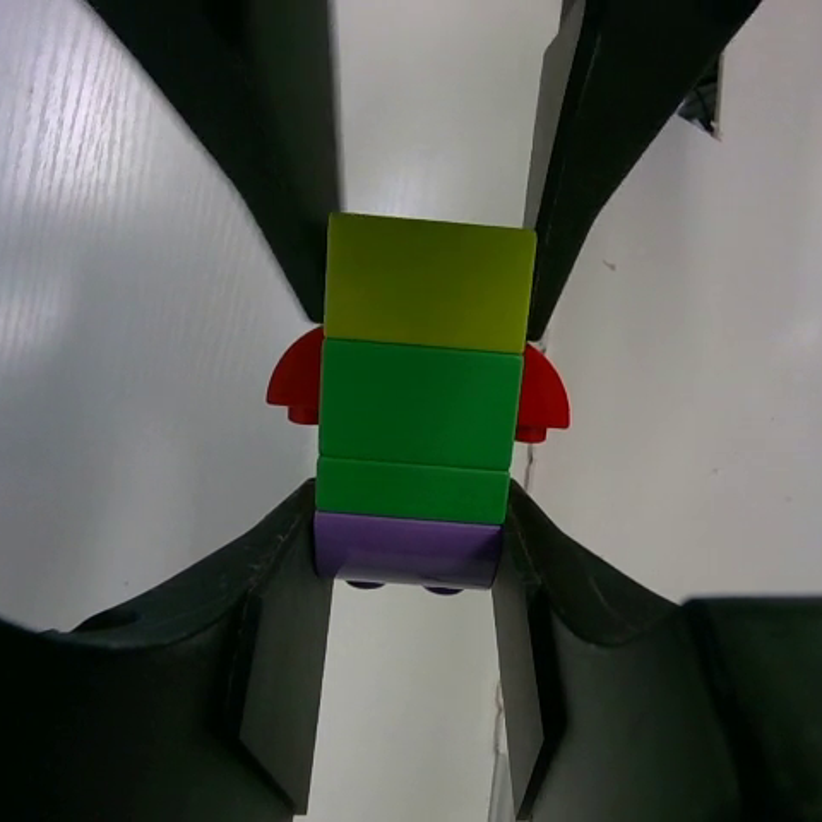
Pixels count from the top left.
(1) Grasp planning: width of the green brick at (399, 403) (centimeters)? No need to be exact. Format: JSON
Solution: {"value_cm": 2}
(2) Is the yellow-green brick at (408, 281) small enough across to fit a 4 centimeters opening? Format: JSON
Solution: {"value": true}
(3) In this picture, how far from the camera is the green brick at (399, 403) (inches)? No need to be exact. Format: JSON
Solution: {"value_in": 4}
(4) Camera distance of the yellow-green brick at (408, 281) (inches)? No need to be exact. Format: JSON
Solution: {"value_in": 4}
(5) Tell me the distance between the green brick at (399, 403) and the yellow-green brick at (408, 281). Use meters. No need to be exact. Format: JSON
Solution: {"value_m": 0.02}
